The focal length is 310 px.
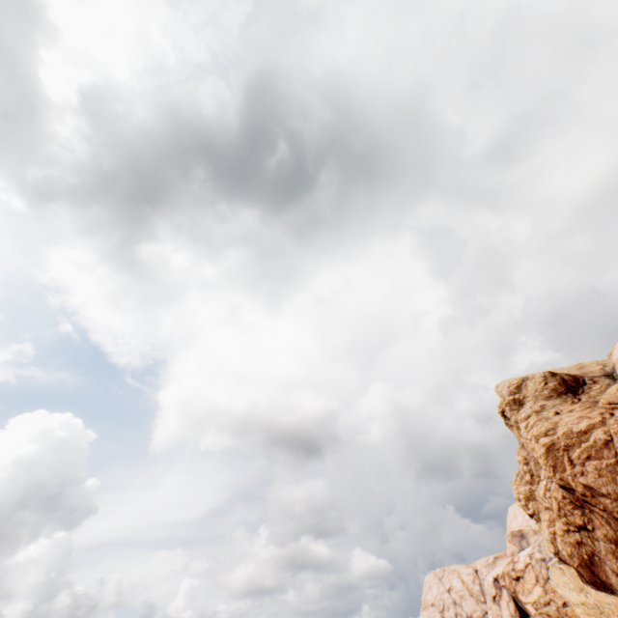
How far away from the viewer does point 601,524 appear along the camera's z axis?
22797 mm

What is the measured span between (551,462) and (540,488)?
16.2 feet

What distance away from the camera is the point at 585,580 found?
77.9 ft

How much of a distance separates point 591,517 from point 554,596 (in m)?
74.0

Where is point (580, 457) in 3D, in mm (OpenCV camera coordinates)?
(21236, 11580, 24141)

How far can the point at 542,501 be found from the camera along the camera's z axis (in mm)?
28109

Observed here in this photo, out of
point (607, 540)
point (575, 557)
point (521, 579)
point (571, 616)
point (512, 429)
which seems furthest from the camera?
point (521, 579)

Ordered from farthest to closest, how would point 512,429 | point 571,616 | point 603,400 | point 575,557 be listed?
point 571,616
point 512,429
point 603,400
point 575,557

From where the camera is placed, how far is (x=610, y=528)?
879 inches

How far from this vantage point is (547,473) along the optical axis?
84.6ft

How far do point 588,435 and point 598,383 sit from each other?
536 inches

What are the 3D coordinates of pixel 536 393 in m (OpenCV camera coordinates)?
(27.14, 10.08, 36.88)

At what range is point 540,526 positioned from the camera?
28594 mm

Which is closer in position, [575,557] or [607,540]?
[607,540]

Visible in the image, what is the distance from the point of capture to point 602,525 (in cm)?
2275

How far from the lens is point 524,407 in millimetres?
37031

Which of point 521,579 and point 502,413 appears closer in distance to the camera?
point 502,413

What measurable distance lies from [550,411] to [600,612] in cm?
5563

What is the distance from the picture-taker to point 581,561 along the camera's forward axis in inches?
942

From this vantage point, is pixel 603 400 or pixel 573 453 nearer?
pixel 573 453

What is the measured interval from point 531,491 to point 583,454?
8.41 metres

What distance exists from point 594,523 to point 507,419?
54.4 feet

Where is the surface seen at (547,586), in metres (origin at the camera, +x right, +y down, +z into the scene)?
(57.44, 66.99, 74.56)
